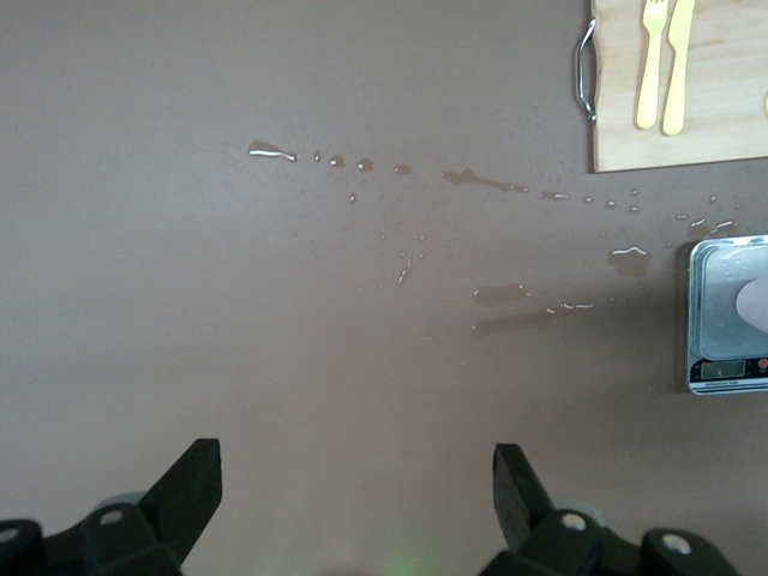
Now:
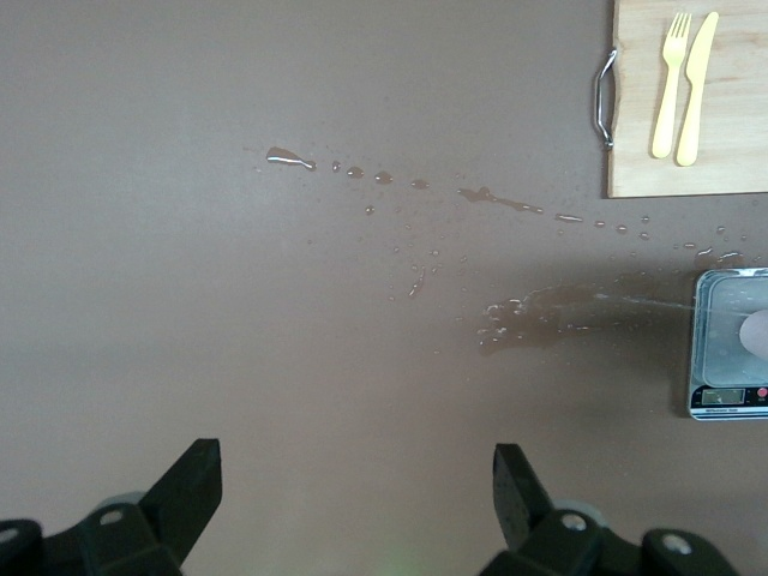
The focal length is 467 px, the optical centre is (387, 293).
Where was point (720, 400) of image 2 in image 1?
[720, 373]
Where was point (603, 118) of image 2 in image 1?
[584, 91]
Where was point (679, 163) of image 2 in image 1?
[666, 133]
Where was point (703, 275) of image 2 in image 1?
[696, 246]
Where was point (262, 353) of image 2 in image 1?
[255, 347]
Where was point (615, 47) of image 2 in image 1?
[593, 17]
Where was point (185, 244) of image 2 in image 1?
[173, 242]
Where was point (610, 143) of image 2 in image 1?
[593, 116]
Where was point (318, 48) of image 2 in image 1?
[293, 38]
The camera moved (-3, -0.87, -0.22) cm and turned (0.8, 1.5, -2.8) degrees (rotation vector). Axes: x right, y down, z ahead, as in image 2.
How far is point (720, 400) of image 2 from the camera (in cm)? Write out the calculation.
Match in image 1: (720, 373)
Lens distortion: small
Corrected for the turn = (720, 373) rotated by (-0.8, -1.5, 2.8) degrees = (698, 394)
Parallax in x = 698 − 720 = -22 px
Pixels from centre = 698 − 387 = 311 px
Depth = (focal length × move right − pixels from centre × move ahead) / parallax = (467 × (-3) − 311 × (-0.22)) / (-22) = (-1401 − (-68.42)) / (-22) = -1332.58 / (-22) = 60.6 cm
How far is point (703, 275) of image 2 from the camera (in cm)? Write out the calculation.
Match in image 1: (696, 246)
Lens distortion: small
Corrected for the turn = (696, 246) rotated by (-0.8, -1.5, 2.8) degrees = (680, 268)
Parallax in x = 680 − 703 = -23 px
Pixels from centre = 680 − 387 = 293 px
Depth = (focal length × move right − pixels from centre × move ahead) / parallax = (467 × (-3) − 293 × (-0.22)) / (-23) = (-1401 − (-64.46)) / (-23) = -1336.54 / (-23) = 58.1 cm
